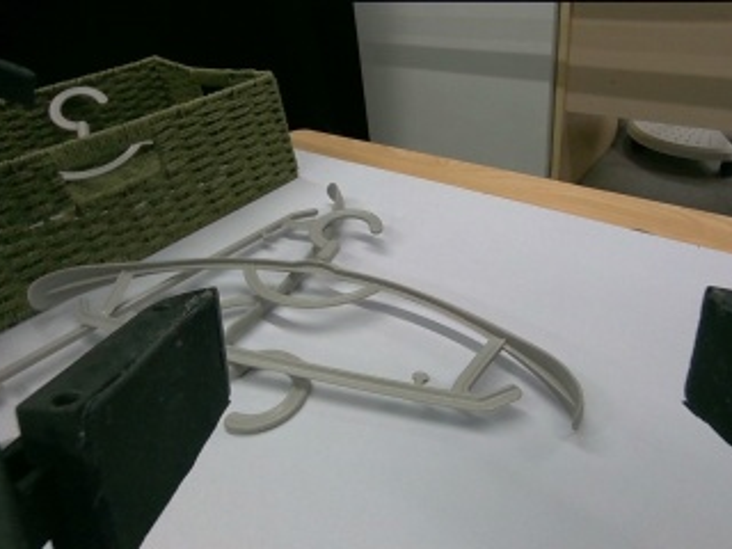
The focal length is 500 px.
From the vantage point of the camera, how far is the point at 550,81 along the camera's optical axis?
139.6cm

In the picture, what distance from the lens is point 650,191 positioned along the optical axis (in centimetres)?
158.1

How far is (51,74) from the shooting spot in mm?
1126

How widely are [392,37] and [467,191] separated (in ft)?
4.33

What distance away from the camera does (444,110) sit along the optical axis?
5.445 ft

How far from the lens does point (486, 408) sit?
0.28m

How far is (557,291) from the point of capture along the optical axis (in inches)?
14.19

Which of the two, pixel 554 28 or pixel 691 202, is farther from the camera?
pixel 691 202

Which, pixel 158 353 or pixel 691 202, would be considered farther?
pixel 691 202

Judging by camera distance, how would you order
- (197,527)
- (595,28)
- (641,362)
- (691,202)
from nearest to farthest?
1. (197,527)
2. (641,362)
3. (595,28)
4. (691,202)

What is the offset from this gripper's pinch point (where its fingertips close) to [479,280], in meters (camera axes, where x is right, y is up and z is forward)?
(0.071, 0.002, 0.276)

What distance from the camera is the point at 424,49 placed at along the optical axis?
1587 millimetres

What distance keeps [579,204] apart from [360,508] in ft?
1.22

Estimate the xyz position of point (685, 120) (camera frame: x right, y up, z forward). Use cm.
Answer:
(83.7, 40.6, 122.6)

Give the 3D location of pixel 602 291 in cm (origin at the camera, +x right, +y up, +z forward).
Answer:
(17.5, -1.3, 35.2)

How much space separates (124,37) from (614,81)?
122.8cm

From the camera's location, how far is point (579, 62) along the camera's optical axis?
1.33 m

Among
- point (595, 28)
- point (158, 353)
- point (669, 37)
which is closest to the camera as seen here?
point (158, 353)

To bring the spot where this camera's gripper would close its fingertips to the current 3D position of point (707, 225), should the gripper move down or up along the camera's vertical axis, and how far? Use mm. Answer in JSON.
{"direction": "up", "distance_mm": 52}

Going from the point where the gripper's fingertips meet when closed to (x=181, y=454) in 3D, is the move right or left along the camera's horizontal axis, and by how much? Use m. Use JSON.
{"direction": "left", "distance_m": 0.049}

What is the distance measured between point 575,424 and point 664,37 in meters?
1.28

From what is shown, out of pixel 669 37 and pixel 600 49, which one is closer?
pixel 669 37

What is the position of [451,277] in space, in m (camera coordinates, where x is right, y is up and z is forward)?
(0.070, -0.003, 0.395)

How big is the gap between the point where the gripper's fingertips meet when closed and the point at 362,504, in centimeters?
18.3

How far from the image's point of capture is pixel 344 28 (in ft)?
4.94

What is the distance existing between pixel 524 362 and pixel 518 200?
0.25 metres

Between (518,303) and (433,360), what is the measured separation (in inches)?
3.25
